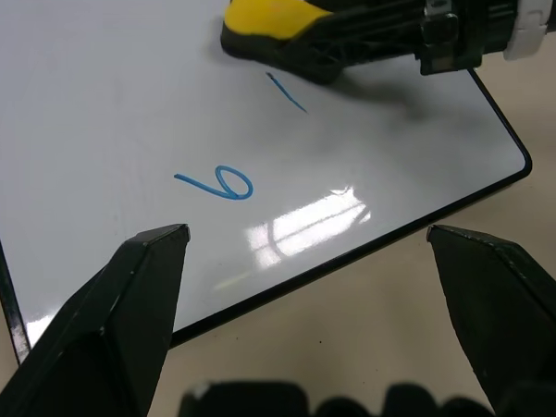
Along the camera's viewing axis, the point at (389, 264) is 18 centimeters out.
The point at (22, 284) appears at a camera distance of 13 centimeters.
The point at (389, 264) and the point at (22, 284) sit about 16 centimeters from each other.
